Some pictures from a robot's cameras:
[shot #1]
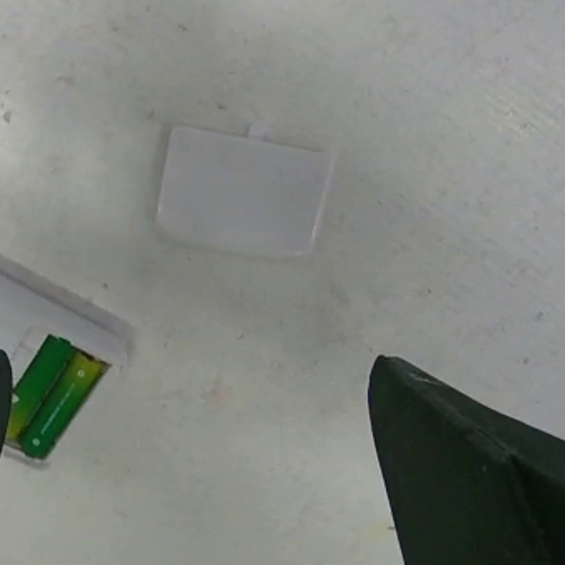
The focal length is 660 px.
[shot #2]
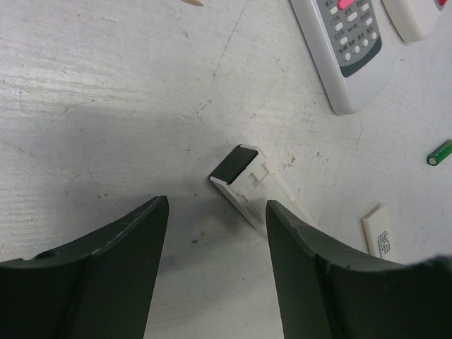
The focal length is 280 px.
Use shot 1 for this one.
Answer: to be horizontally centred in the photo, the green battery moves right.
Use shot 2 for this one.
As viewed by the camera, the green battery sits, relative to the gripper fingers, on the right.
